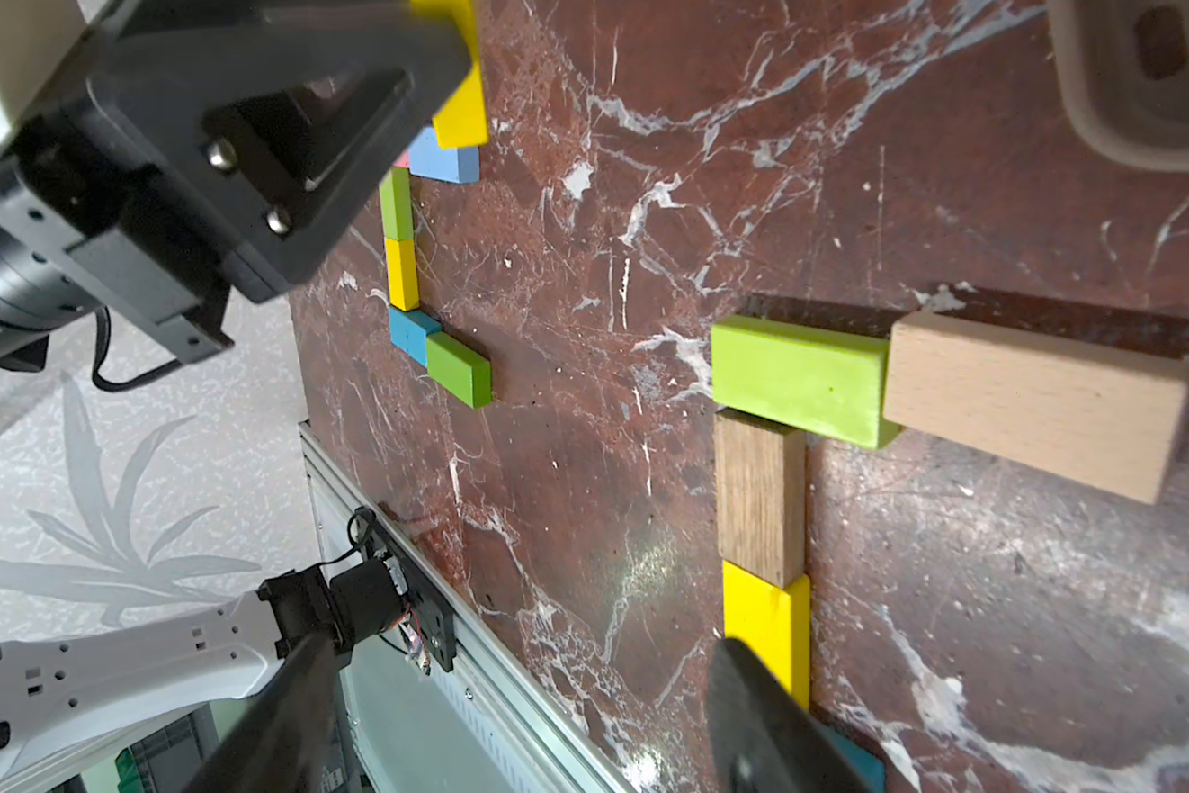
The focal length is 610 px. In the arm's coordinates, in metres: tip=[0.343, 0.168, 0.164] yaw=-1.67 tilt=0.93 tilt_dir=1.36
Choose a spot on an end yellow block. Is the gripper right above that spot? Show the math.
End yellow block: at (763, 610)
Spot straight below the gripper: (923, 390)
Offset right in the image ≈ -0.035 m
Offset up in the image ≈ -0.105 m
Image right, in the arm's axes = (cos(yaw), sin(yaw)) = (cos(-1.67), sin(-1.67)) = (-0.099, -0.995)
Image up, in the arm's axes = (-sin(yaw), cos(yaw)) = (0.995, -0.099)
Move = offset right * image right + offset up * image up = -0.035 * (-0.099, -0.995) + (-0.105) * (0.995, -0.099) = (-0.101, 0.045) m
Goal = tip + move = (0.343, 0.168) + (-0.101, 0.045) = (0.242, 0.213) m
Length of the move = sqrt((-0.101)^2 + 0.045^2) = 0.111 m
Lined up (within 0.02 m)? 0.111 >= 0.02, so no
